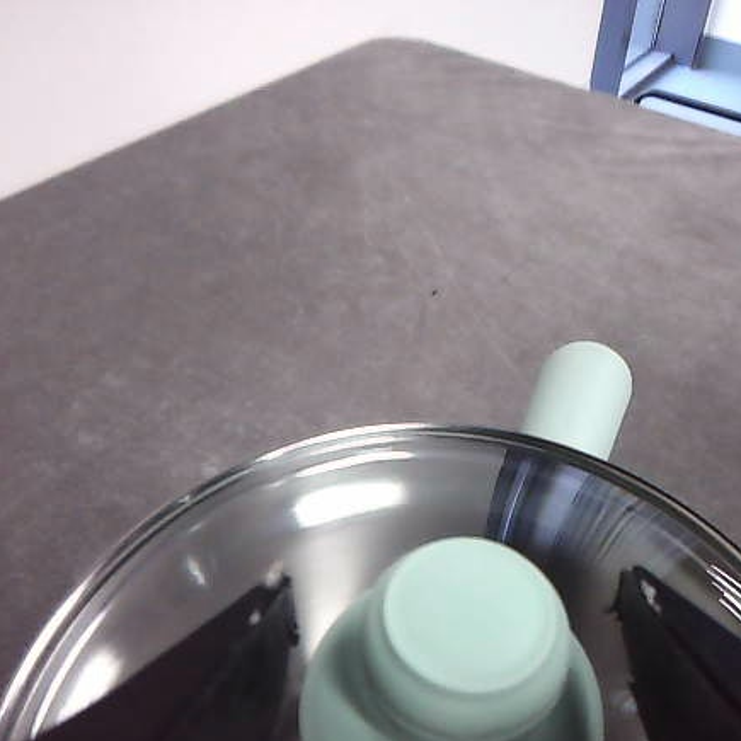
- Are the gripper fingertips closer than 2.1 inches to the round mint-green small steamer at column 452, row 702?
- yes
